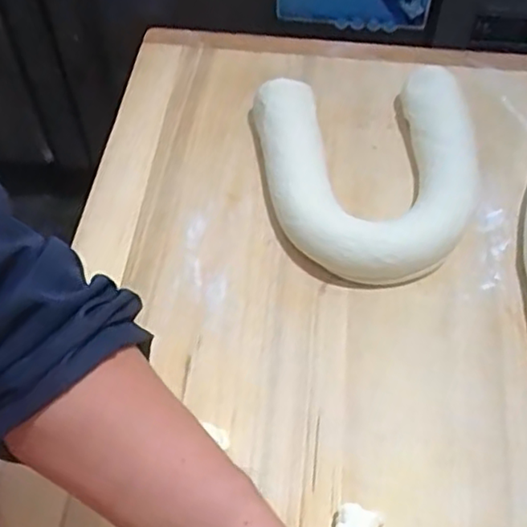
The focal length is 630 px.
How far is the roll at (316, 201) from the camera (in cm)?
61.2
